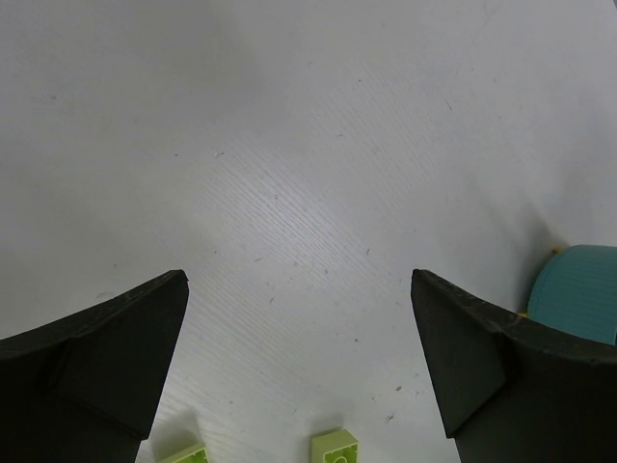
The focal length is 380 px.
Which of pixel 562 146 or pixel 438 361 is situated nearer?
pixel 438 361

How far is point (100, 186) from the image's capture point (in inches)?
8.37

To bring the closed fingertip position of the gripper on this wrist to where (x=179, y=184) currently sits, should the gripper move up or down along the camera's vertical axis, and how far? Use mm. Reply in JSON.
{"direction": "up", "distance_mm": 48}

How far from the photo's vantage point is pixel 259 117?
251mm

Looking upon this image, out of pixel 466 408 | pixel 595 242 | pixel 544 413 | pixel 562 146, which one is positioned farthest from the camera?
pixel 595 242

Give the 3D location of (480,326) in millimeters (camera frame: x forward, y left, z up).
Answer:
(89, -40, -21)

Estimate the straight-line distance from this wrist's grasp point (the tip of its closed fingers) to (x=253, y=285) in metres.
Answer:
0.118

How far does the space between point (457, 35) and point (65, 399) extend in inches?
14.46

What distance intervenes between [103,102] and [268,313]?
16.6 cm

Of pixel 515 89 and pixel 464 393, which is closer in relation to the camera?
pixel 464 393

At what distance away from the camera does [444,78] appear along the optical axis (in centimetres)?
32.1

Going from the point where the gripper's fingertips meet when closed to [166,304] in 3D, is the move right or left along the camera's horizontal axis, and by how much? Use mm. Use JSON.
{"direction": "left", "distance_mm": 45}

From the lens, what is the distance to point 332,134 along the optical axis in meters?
0.277

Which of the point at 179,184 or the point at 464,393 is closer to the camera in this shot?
the point at 464,393

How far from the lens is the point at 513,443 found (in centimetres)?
7.7

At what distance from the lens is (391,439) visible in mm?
337

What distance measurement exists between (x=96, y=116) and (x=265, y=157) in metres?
0.101

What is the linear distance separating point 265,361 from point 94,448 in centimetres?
18.8

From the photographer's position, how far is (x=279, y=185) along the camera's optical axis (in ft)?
0.859

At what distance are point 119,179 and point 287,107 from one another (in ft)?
0.387

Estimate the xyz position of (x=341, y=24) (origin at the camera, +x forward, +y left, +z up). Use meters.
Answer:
(0.271, -0.022, 0.154)

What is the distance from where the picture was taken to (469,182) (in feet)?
1.141

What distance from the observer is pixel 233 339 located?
259 mm

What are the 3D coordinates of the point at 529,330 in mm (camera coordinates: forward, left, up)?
(85, -49, -21)

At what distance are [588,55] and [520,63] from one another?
0.119 metres

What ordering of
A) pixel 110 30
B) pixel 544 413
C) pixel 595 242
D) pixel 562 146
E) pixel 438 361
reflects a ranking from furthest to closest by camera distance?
pixel 595 242, pixel 562 146, pixel 110 30, pixel 438 361, pixel 544 413

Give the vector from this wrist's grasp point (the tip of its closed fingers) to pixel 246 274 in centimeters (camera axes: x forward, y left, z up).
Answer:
(10.9, 3.8, -0.9)
